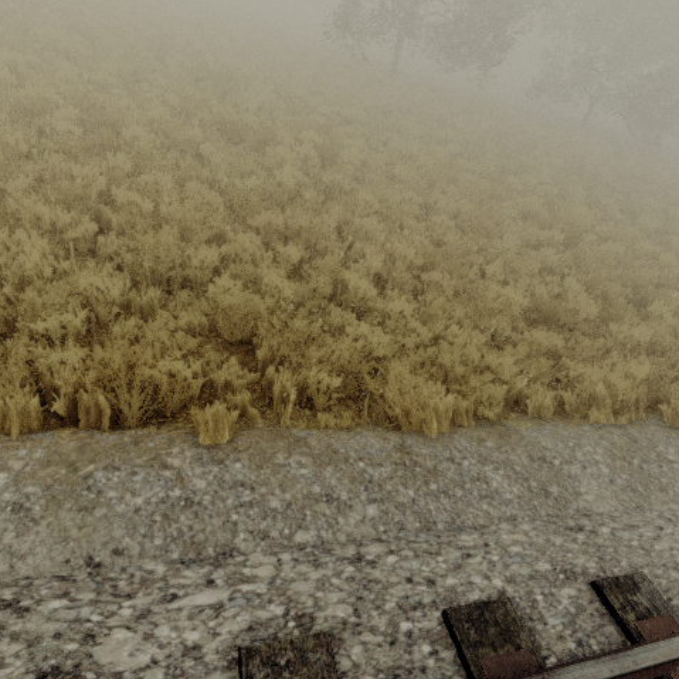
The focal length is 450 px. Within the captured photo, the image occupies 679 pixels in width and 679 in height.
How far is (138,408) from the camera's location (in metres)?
3.66

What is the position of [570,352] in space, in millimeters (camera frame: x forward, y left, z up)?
(6675, -3241, -192)

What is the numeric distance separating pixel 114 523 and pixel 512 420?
4.19 meters

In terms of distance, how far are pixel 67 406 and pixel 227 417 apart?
1355mm

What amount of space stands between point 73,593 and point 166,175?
631 cm

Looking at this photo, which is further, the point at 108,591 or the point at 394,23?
the point at 394,23

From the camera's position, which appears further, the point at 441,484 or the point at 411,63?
the point at 411,63

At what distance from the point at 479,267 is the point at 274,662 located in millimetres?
7665

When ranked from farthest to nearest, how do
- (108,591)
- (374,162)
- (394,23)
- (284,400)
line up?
(394,23) → (374,162) → (284,400) → (108,591)

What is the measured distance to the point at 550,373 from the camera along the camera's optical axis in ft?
20.4

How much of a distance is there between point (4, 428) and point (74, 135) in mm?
6531

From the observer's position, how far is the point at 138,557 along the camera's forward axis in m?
2.56

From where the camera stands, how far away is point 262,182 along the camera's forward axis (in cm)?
839

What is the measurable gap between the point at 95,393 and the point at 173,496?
135cm

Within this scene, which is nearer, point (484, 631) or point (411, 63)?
point (484, 631)

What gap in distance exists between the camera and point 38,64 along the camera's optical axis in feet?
33.9

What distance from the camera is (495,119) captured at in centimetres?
2565

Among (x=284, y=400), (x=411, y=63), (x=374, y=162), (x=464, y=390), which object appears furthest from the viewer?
(x=411, y=63)

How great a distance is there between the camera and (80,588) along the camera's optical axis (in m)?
2.29

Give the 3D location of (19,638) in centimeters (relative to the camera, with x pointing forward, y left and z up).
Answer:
(199, 152, -141)

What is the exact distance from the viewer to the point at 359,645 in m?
2.42
